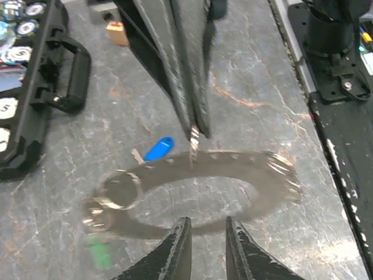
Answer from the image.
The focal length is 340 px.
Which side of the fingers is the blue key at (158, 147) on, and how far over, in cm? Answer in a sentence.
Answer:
To line the gripper up with the blue key at (158, 147), it needs to move 6.6 cm left.
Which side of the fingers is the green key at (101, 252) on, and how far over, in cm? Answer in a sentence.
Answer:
To line the gripper up with the green key at (101, 252), it needs to move 12.6 cm left.
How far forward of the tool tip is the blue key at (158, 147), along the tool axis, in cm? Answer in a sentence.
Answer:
The approach-axis offset between the TCP and the blue key at (158, 147) is 23.6 cm.
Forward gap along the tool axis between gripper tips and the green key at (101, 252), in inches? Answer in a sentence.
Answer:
The forward distance from the fingertips along the tool axis to the green key at (101, 252) is 4.2 in.
